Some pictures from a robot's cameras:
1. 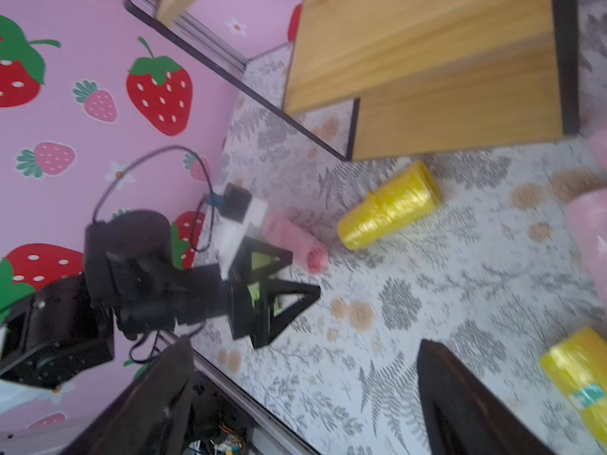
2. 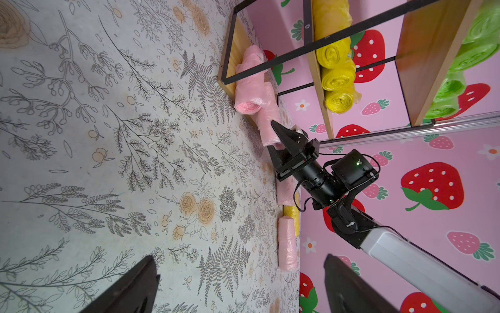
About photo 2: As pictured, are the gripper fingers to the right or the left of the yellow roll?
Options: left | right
left
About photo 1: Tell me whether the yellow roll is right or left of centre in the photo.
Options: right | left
right
